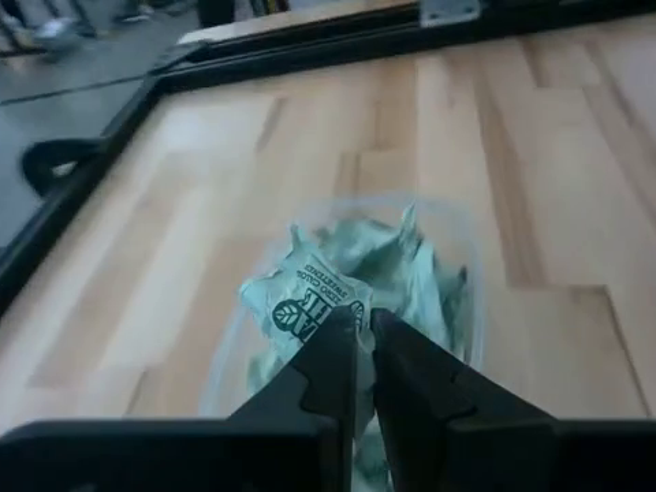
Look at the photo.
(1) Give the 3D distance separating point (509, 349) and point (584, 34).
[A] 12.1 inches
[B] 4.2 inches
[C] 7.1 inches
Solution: [A] 12.1 inches
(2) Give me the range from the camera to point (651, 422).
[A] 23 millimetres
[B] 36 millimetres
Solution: [B] 36 millimetres
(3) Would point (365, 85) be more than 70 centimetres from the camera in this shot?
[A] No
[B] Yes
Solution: [A] No
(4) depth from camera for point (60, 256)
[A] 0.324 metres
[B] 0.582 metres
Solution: [A] 0.324 metres
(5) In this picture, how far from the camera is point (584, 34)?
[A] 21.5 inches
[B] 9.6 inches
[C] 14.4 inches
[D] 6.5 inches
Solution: [C] 14.4 inches
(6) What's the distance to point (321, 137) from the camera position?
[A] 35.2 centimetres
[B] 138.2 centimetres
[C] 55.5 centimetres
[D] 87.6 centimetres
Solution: [A] 35.2 centimetres
